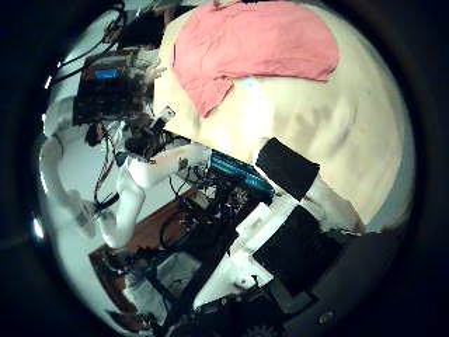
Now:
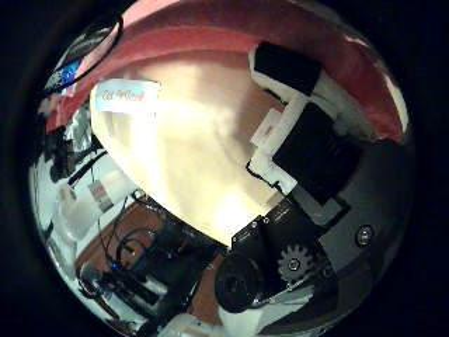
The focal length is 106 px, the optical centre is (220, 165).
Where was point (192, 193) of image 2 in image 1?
[259, 133]
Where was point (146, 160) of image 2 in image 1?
[232, 123]
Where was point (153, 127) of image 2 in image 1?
[241, 105]
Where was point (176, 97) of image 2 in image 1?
[254, 93]
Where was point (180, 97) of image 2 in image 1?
[256, 93]
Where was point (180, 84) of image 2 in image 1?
[256, 88]
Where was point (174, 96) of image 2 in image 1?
[253, 92]
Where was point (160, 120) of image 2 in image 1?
[246, 101]
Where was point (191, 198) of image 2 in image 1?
[258, 137]
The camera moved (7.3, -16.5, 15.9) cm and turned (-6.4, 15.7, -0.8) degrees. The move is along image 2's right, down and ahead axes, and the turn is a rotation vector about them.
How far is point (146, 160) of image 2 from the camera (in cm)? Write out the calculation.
Match in image 1: (232, 123)
Lens distortion: too large to triangulate
Depth by eye ≈ 15.3 cm
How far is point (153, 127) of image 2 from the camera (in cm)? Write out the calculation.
Match in image 1: (241, 105)
Lens distortion: too large to triangulate
Depth by eye ≈ 11.4 cm
